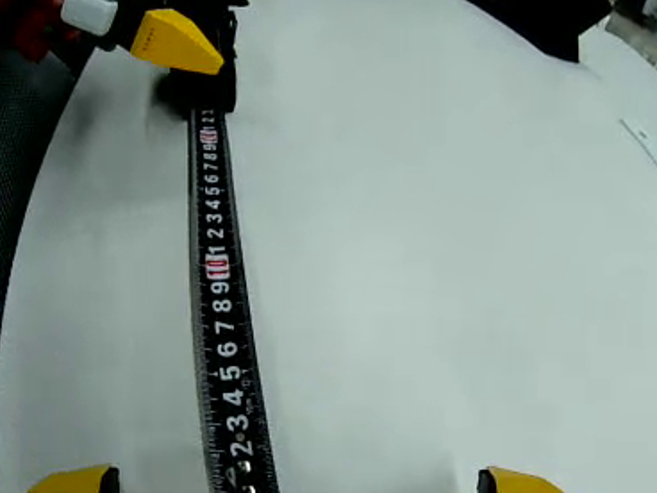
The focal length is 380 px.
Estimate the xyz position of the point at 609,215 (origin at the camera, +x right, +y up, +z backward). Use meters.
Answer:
(0.213, 0.030, -0.229)

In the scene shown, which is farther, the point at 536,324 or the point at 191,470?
the point at 536,324

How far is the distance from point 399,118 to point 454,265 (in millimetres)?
120

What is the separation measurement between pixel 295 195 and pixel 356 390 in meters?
0.108

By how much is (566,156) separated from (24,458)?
1.325ft

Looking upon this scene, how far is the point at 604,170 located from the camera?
260mm

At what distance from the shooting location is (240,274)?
17.0cm

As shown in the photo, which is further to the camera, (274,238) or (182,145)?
(182,145)

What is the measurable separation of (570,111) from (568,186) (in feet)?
0.433

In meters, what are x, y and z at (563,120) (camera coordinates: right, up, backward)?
(0.221, 0.123, -0.293)

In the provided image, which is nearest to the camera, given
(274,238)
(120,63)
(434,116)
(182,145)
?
(274,238)

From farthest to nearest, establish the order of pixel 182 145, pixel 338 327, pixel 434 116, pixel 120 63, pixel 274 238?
pixel 120 63 → pixel 434 116 → pixel 182 145 → pixel 274 238 → pixel 338 327

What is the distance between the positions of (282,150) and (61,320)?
0.521 feet

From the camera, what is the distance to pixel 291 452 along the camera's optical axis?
13.2cm

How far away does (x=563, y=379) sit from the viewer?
0.157 m

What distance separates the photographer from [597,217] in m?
0.225

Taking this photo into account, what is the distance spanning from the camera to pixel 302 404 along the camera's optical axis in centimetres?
14.4

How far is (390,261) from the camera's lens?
0.186 meters

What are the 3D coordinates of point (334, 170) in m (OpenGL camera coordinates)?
(0.004, 0.044, -0.218)

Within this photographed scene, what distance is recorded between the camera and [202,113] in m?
0.237

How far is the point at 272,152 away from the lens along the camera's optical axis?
8.84 inches

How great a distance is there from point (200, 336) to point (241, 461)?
5.6cm

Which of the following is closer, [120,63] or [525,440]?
[525,440]
